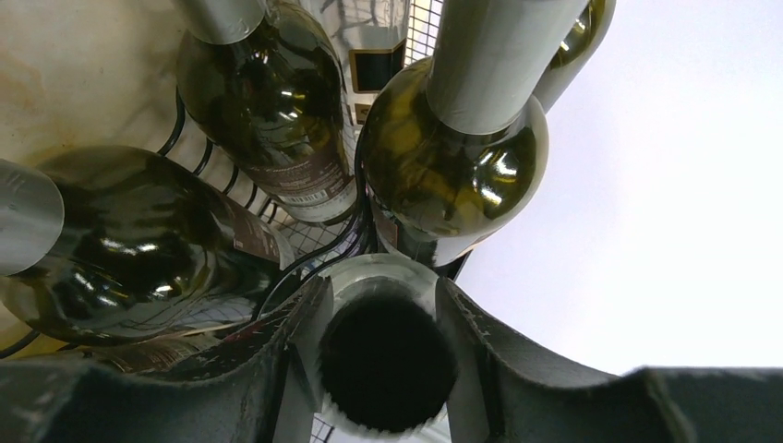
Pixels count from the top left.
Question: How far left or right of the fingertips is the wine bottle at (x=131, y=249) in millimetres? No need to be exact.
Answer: That's 82 millimetres to the left.

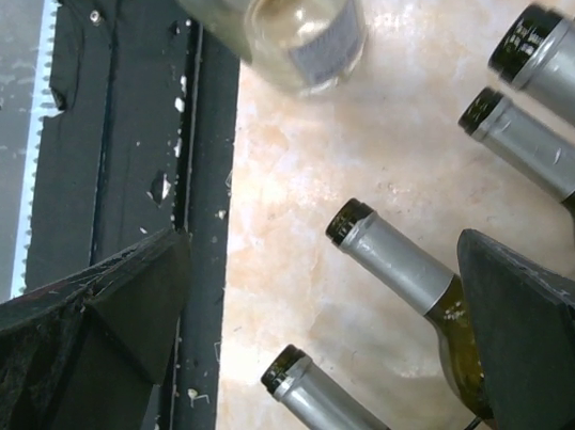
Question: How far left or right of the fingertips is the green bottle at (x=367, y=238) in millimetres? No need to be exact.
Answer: That's 23 millimetres to the right.

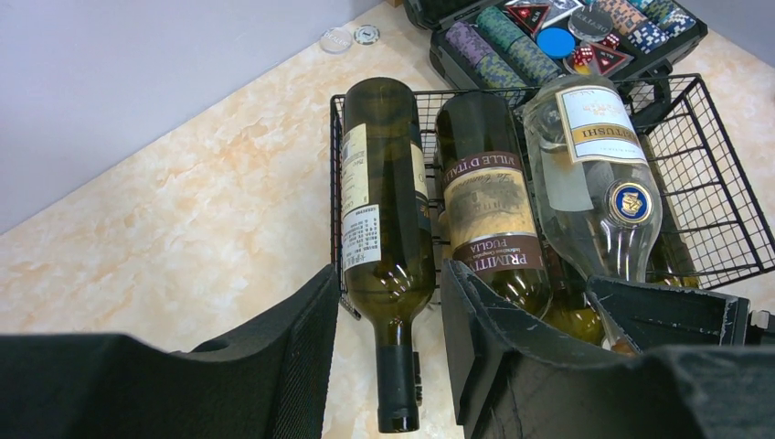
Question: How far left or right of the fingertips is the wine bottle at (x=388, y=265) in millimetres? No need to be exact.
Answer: That's 4 millimetres to the left.

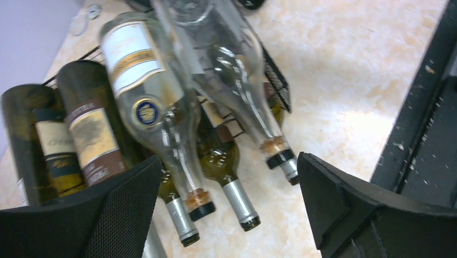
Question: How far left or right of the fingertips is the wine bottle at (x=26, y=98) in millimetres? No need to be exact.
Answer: That's 280 millimetres to the left.

